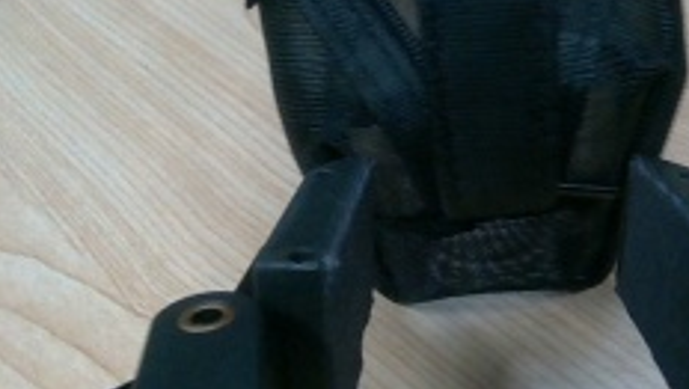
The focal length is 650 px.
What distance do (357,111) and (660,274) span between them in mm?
48

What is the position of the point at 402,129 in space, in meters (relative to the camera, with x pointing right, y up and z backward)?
(0.009, 0.010, -0.099)

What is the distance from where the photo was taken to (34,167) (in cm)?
20.7

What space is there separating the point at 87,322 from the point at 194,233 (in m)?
0.03

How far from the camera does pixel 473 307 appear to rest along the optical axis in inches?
5.70

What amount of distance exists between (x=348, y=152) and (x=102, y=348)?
0.314 ft

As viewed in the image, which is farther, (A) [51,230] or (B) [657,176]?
(A) [51,230]

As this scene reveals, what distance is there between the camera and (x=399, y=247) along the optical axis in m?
0.11

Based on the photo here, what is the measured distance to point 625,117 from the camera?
3.42 inches

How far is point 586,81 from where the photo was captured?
0.10m

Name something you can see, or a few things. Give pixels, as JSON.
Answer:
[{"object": "black mesh pouch", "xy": [461, 48]}]

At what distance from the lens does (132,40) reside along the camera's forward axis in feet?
0.79

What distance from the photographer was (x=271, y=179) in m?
0.18

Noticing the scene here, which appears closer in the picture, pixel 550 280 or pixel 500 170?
pixel 500 170

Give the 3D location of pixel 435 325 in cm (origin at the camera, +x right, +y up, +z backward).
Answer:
(2.1, -2.9, -14.4)

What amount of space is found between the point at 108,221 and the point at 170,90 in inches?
2.03

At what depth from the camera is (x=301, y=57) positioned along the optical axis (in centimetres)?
9.4

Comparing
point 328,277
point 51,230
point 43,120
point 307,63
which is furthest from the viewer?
point 43,120
